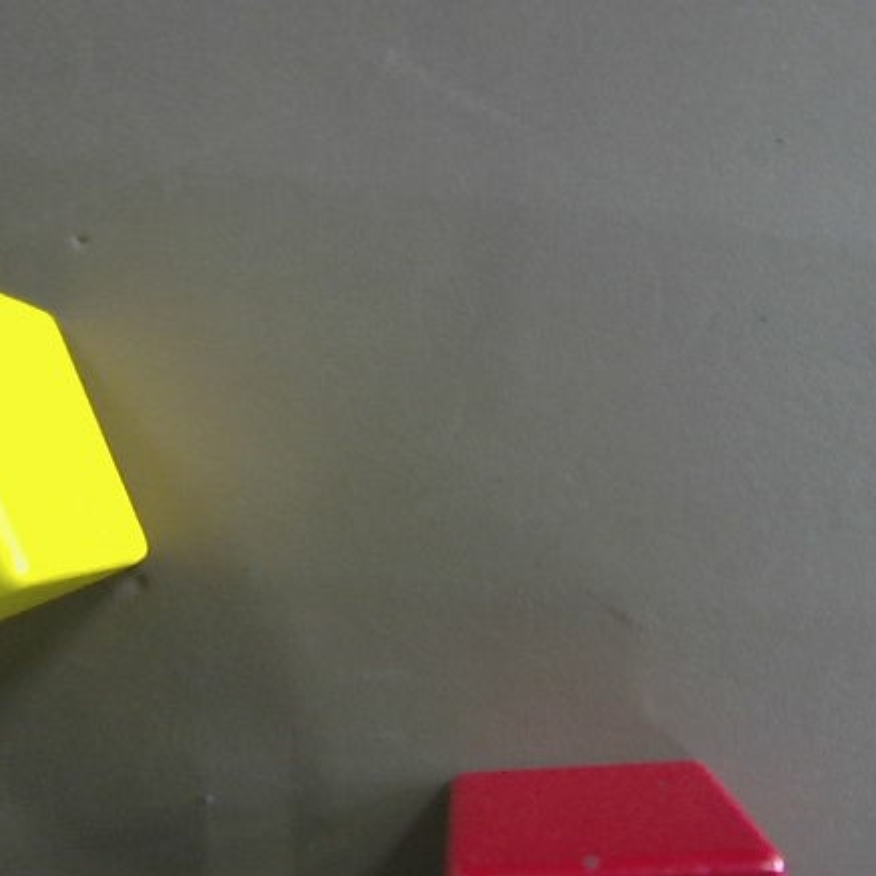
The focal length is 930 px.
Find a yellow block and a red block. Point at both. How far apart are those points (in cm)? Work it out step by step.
Yellow block: at (11, 513), depth ≈ 12.7 cm
Red block: at (577, 864), depth ≈ 13.1 cm
Gap across the image ≈ 9.2 cm
Depth gap = 13.1 − 12.7 = 0.4 cm
Straight-line distance = √(gap across the image² + depth gap²) = √(9.2² + 0.4²) = 9.2 cm
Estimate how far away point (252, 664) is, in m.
0.174
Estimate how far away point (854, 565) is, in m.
0.183
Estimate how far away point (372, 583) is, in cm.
17.6
